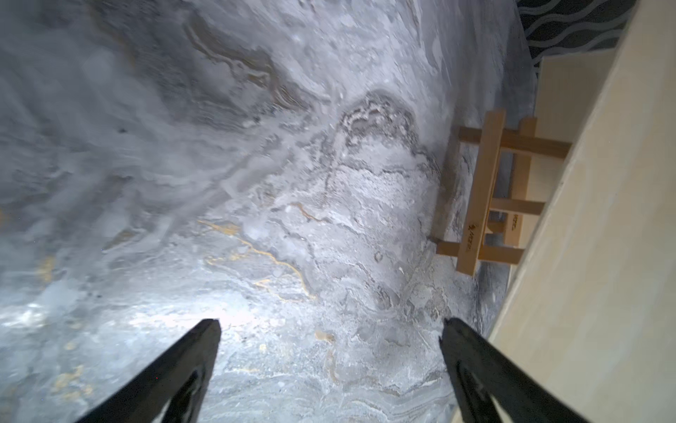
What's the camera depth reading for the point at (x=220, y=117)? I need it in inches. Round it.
The depth is 6 in.

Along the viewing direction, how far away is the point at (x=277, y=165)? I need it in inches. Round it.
Its depth is about 7 in.

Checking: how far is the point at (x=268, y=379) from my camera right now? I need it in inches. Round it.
About 8 in.

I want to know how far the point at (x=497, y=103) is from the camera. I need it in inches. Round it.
Its depth is about 16 in.

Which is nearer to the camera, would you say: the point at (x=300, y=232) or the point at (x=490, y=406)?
That's the point at (x=490, y=406).

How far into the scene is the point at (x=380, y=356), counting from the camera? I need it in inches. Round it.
Around 11 in.

